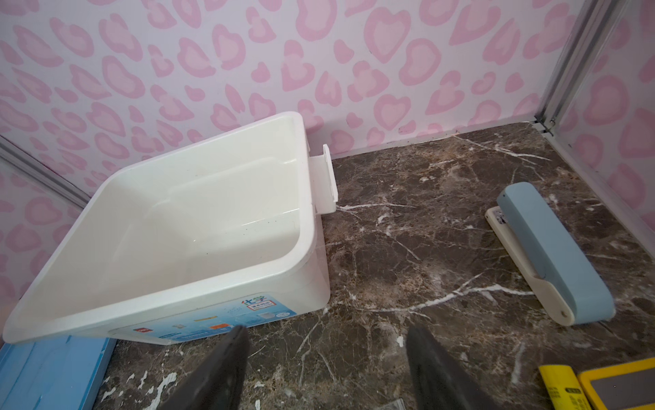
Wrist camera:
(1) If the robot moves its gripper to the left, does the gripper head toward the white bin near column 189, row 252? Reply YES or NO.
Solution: YES
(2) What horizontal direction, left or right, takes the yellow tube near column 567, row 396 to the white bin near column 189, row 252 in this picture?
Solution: left
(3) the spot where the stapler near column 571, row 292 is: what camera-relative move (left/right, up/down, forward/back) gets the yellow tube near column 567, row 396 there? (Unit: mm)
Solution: 27 millimetres to the right / 79 millimetres up / 22 millimetres forward
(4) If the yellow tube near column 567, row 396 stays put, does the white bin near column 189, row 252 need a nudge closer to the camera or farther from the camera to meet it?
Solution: closer
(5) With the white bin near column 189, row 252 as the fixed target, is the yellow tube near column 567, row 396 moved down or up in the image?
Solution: up
